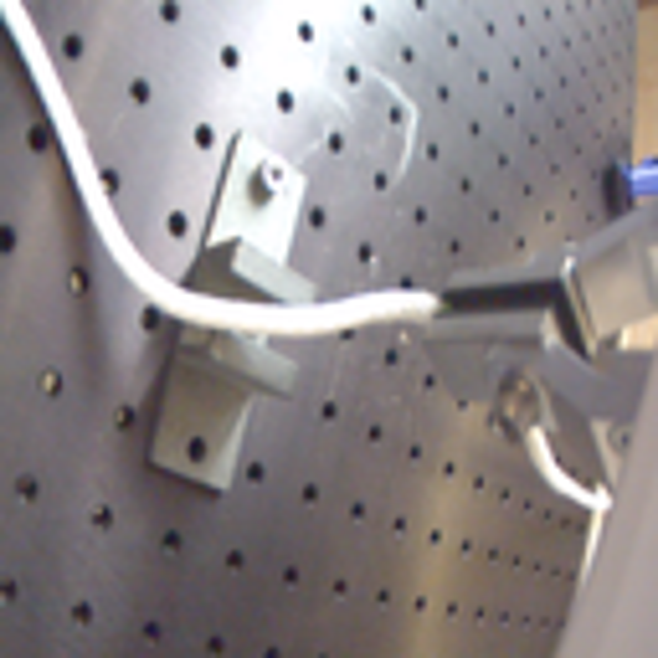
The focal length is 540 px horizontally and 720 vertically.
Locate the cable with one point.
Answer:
(316,316)

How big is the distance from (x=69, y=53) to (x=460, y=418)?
0.207 meters

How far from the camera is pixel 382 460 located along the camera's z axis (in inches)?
8.90

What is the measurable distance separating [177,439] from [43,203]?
7.0cm

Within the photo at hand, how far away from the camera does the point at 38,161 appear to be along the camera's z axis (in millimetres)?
142

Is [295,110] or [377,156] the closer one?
[295,110]

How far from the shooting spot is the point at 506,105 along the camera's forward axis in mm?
282

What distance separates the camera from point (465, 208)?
0.257 metres

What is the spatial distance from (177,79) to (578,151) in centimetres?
27.6

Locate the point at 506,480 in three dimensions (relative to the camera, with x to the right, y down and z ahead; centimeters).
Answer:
(9.4, 6.1, 28.2)

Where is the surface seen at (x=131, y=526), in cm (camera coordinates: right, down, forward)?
(-6.5, 4.7, 16.2)

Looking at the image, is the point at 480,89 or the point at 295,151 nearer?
the point at 295,151

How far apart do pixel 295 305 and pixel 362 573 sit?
0.102m

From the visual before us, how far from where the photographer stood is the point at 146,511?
165mm

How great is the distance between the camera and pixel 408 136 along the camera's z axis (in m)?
0.234

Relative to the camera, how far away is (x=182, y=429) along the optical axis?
0.168 metres

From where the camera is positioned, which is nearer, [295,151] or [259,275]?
[259,275]

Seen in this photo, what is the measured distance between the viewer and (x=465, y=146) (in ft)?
0.845

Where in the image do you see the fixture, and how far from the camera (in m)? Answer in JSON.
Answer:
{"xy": [233, 346], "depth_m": 0.153}
